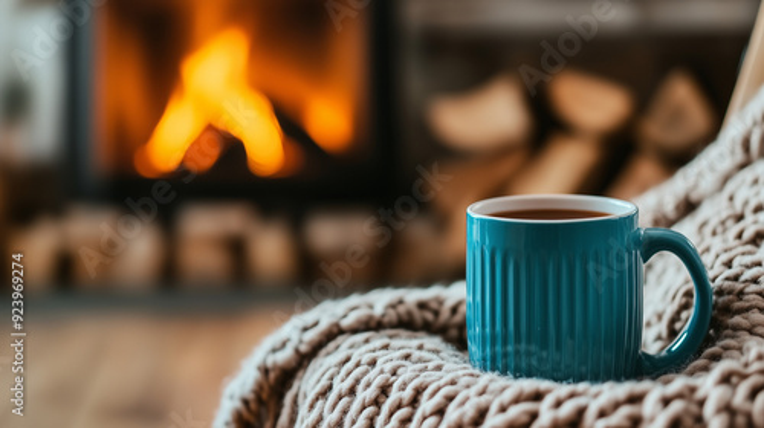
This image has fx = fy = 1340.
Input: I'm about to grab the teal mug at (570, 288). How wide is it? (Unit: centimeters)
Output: ~12.1 centimeters
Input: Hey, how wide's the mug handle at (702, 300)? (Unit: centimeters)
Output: ~3.8 centimeters
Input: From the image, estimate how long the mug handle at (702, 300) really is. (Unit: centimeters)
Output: ~6.6 centimeters
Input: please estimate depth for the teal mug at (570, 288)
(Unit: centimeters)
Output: ~65.6 centimeters
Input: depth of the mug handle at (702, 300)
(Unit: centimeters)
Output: ~66.2 centimeters
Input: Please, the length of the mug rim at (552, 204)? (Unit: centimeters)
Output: ~8.7 centimeters
